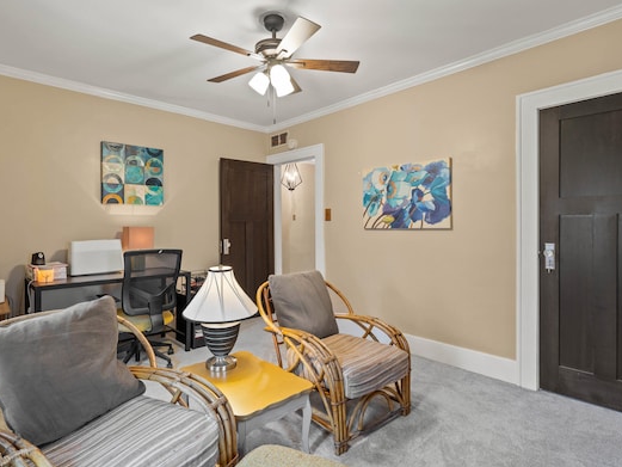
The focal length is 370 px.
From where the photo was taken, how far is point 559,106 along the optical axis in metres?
2.68

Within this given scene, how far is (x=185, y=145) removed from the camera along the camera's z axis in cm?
418

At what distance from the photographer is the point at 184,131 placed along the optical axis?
4169mm

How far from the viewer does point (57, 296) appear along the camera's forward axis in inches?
135

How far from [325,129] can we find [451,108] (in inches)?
58.7

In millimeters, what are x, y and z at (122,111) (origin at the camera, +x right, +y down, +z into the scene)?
(-1969, -1269, 3676)

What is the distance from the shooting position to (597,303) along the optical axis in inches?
102

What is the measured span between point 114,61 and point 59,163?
44.3 inches

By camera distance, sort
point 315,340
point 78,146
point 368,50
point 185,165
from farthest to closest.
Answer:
point 185,165 → point 78,146 → point 368,50 → point 315,340

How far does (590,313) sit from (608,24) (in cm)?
192

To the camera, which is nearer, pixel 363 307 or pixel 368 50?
pixel 368 50

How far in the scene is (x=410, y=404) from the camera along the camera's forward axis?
248cm

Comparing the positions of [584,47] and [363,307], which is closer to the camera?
[584,47]

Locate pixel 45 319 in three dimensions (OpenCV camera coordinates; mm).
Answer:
(-1084, 350, 1442)

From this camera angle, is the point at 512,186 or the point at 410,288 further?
the point at 410,288

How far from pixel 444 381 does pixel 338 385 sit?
1.32 meters

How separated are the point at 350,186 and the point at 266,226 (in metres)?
1.45

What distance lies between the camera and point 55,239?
3281 mm

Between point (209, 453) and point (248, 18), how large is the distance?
2.44m

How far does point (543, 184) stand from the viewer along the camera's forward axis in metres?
2.76

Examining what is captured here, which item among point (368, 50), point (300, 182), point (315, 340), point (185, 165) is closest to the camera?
point (315, 340)

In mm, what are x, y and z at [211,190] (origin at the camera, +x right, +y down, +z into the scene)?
(-1233, -534, 4443)

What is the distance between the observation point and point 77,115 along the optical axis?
133 inches
